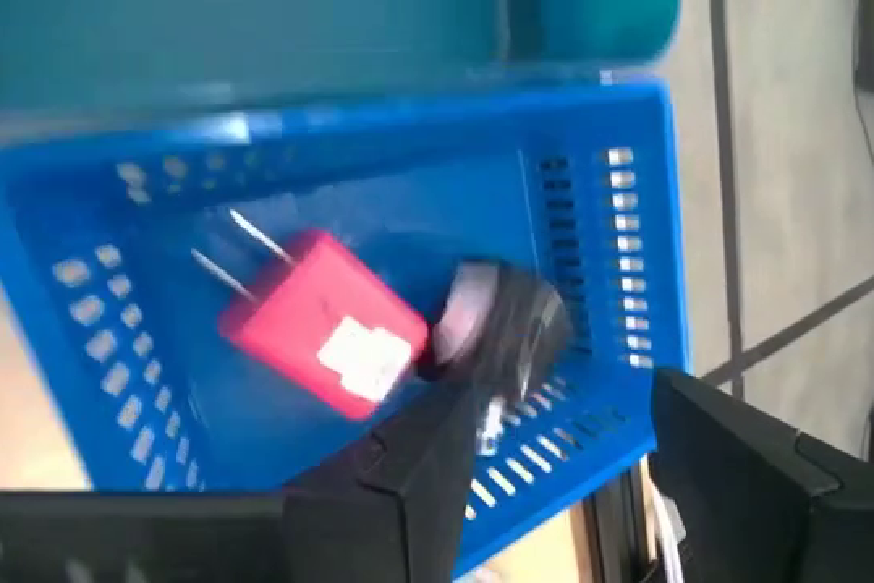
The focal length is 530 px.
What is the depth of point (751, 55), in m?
1.642
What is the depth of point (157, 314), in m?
0.130
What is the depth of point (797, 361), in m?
2.045
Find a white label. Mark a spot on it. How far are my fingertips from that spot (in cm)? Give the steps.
Where the fingertips would meet: at (566, 385), depth ~ 10.9 cm
White label: at (366, 358), depth ~ 13.1 cm
Ahead = object depth - fingertip depth = 13.1 - 10.9 = 2.2 cm
Right of the fingertips ~ -4.8 cm
Down from the fingertips ~ -0.3 cm
Total distance = sqrt(ahead**2 + right**2 + down**2) = sqrt(2.2**2 + (-4.8)**2 + (-0.3)**2) = 5.3 cm
